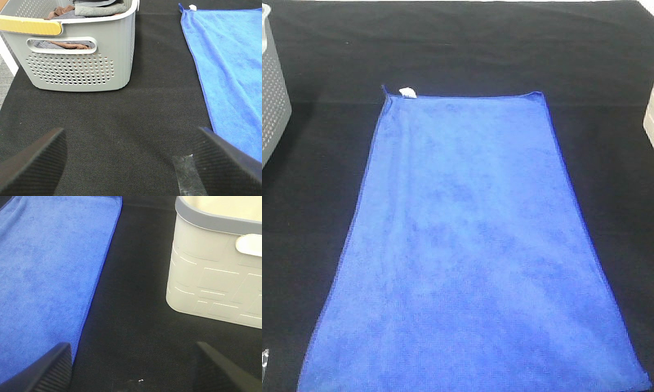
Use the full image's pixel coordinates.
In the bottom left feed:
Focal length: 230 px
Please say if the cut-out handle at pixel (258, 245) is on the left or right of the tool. Right
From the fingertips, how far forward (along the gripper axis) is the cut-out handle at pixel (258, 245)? 17 cm
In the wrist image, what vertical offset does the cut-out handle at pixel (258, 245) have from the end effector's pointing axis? 3 cm up
